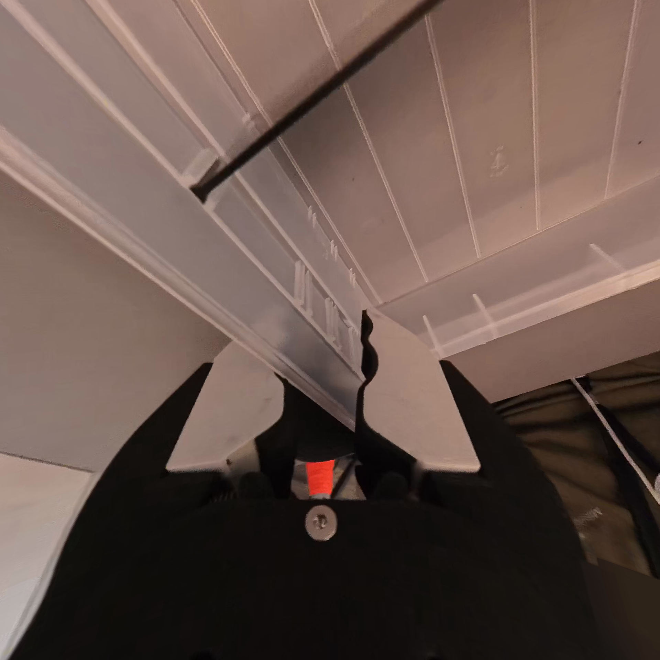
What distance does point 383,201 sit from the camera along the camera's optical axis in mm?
149

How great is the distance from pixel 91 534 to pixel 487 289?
7.91 inches

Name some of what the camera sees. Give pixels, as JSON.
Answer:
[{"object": "clear plastic bin", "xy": [250, 267]}, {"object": "thin black cable", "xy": [321, 92]}, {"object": "white cord", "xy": [615, 441]}]

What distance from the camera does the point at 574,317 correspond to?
0.747 ft

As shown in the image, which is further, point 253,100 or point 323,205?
point 323,205

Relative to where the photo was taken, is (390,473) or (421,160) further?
(421,160)

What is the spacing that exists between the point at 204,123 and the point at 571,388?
17.88 inches

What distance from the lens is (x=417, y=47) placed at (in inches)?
4.24

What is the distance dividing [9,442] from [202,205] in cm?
42.0

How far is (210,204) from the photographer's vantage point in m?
0.08

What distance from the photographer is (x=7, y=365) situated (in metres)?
0.22

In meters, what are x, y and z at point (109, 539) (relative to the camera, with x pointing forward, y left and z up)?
(0.051, 0.041, -0.039)

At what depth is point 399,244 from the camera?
169 mm

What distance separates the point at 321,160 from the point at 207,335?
0.477 feet

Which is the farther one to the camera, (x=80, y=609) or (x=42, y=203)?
(x=42, y=203)

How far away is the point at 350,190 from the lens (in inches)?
5.68

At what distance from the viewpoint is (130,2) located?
0.238ft

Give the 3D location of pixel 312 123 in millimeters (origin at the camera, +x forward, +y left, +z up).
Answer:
(123, 8, 91)
